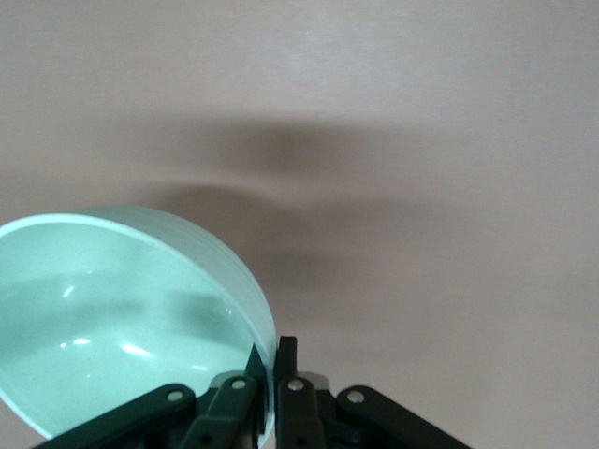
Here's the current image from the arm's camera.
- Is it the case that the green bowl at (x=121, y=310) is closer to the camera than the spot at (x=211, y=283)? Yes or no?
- no
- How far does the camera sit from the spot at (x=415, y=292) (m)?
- 0.268 m.
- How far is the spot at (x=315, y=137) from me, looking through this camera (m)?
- Looks like 0.234 m.
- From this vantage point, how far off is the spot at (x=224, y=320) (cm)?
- It's roughly 19.3 cm from the lens.
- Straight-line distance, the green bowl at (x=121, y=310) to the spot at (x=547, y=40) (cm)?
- Approximately 28.4 cm.
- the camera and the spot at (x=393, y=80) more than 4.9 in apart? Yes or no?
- yes
